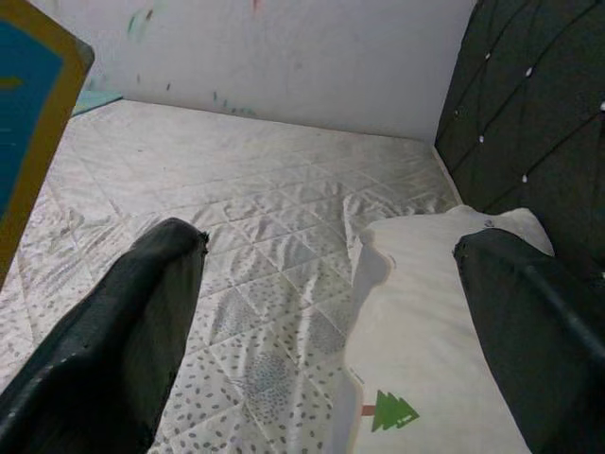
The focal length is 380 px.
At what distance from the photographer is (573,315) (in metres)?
0.06

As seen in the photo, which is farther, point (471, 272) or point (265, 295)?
point (265, 295)

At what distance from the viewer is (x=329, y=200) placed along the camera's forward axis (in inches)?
37.41

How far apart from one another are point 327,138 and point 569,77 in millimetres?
764

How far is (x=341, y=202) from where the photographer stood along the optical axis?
0.95 meters

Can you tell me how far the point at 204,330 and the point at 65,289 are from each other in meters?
0.24

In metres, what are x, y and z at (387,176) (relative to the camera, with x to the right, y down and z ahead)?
(0.242, -0.135, 1.104)

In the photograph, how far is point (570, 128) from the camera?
0.61 metres

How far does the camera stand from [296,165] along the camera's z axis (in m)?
1.10

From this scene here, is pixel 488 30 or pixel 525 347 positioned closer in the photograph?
pixel 525 347

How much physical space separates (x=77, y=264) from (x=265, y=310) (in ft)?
1.11

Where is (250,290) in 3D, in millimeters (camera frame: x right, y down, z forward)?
(-89, 114, 655)

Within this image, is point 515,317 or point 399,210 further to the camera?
point 399,210

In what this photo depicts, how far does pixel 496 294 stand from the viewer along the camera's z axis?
8.4 cm

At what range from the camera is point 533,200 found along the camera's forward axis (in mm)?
684

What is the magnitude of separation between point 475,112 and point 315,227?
0.55 meters

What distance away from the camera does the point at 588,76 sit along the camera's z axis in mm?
591

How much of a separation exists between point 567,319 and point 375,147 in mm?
1270

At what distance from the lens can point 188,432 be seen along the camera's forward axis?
1.457 ft

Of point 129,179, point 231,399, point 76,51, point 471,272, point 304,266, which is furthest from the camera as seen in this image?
point 129,179

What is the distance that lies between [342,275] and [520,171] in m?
0.40

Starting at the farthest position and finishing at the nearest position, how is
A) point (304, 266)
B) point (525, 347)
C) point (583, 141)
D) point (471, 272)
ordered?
point (304, 266) → point (583, 141) → point (471, 272) → point (525, 347)

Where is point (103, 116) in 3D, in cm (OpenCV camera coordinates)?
(-67.1, -36.0, 129.5)
